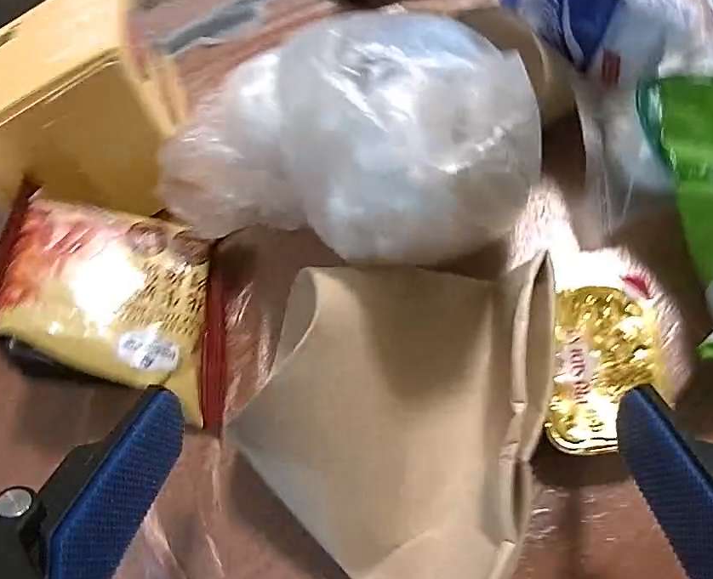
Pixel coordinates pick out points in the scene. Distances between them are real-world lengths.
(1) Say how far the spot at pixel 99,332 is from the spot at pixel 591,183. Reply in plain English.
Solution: Straight-line distance, the spot at pixel 99,332 to the spot at pixel 591,183: 0.162 m.
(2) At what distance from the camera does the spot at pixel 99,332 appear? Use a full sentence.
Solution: The distance from the camera to the spot at pixel 99,332 is 0.142 m.
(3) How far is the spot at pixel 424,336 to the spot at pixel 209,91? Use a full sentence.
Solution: A straight line from the spot at pixel 424,336 to the spot at pixel 209,91 would be 0.171 m long.
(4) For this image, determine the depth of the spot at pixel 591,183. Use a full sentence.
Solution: The depth at the spot at pixel 591,183 is 0.158 m.
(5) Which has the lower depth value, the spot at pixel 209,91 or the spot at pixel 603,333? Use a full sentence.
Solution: Measured from the camera, the closer of the spot at pixel 209,91 and the spot at pixel 603,333 is the spot at pixel 603,333.
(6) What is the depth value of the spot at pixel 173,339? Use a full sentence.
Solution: The image puts the spot at pixel 173,339 at a depth of 0.145 m.
